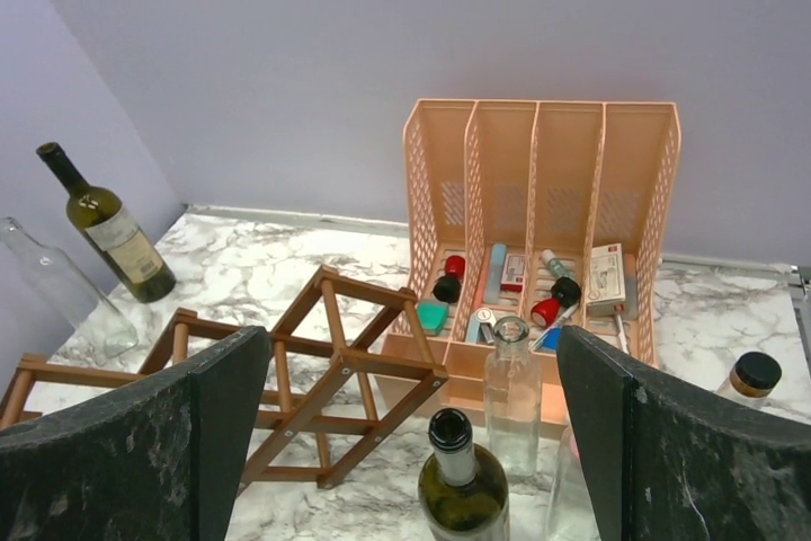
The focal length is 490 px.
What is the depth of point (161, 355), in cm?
52.6
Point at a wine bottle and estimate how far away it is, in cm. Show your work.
Pixel: (101, 220)
Opposite edges: (40, 146), (166, 293)
Span in pixels = √((166 - 40)² + (293 - 146)²) = 194 px
Real span ≈ 28.7 cm
Distance from the camera = focal length × real span / span in pixels = 490 × 28.7 / 194 = 72.5 cm
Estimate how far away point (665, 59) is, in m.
0.577
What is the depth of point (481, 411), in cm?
59.5
